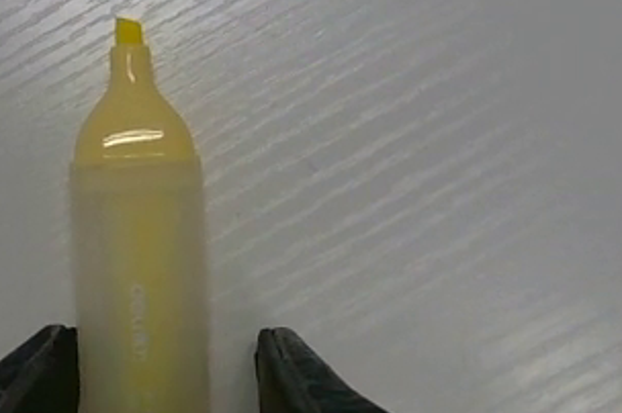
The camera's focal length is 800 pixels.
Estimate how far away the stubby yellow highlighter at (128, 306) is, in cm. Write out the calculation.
Actual size: about 2.3 cm
Opposite edges: (77, 309), (204, 304)
Size in pixels = sqrt((204 - 77)^2 + (309 - 304)^2) = 127 px
Distance = focal length * actual size / size in pixels = 800 * 2.3 / 127 = 14.5 cm
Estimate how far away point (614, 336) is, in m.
0.15
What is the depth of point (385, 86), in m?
0.15
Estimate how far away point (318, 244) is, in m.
0.15
